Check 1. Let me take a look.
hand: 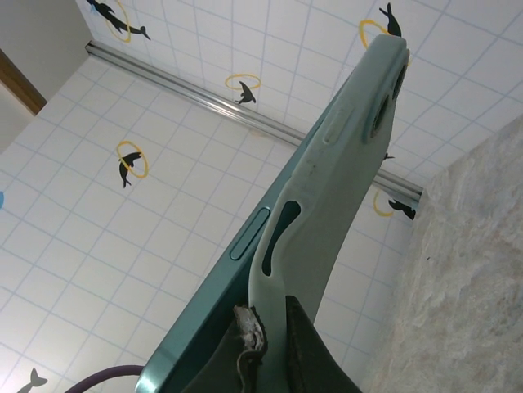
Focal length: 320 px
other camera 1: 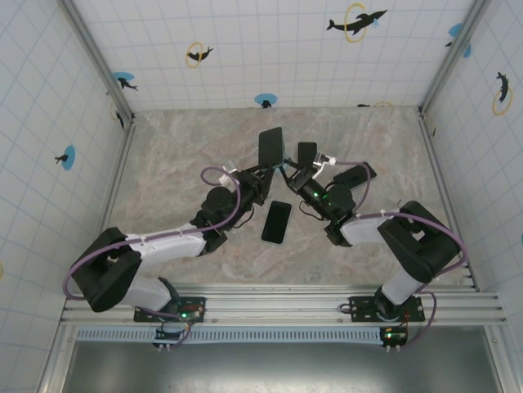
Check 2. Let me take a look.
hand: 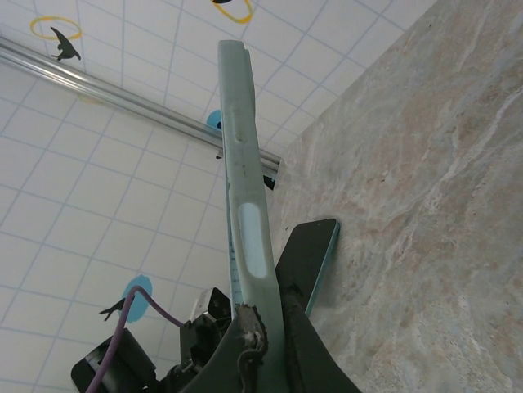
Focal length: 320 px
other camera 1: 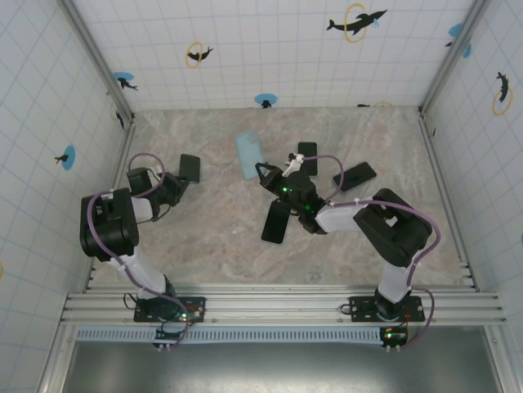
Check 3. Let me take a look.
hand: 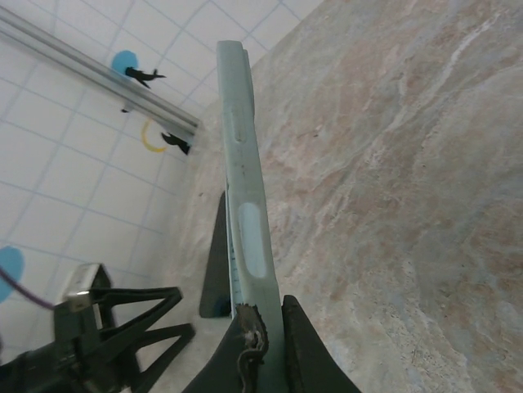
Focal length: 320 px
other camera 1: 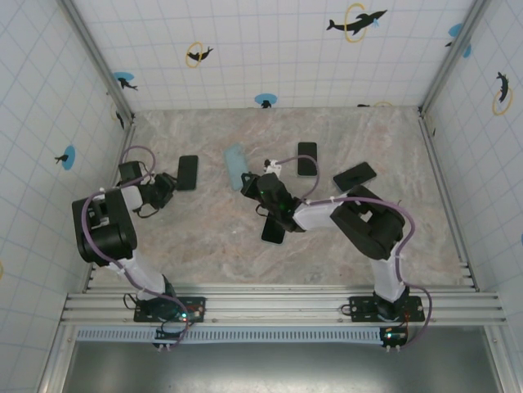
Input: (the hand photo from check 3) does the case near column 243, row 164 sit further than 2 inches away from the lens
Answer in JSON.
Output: {"result": true}
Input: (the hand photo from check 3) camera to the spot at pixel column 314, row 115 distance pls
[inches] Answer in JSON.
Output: {"result_in": 12.4}
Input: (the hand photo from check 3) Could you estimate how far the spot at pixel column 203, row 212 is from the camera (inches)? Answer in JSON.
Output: {"result_in": 17.5}
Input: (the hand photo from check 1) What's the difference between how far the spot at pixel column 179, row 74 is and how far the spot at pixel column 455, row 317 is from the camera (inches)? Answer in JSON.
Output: {"result_in": 16.0}
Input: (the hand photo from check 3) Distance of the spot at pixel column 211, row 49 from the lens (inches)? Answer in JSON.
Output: {"result_in": 20.5}
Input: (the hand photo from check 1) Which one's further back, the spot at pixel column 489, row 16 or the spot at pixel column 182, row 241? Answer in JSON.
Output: {"result": "spot at pixel column 182, row 241"}
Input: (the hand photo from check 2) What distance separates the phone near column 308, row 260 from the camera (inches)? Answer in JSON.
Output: {"result_in": 16.1}
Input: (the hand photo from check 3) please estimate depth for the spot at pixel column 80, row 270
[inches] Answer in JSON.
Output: {"result_in": 13.2}
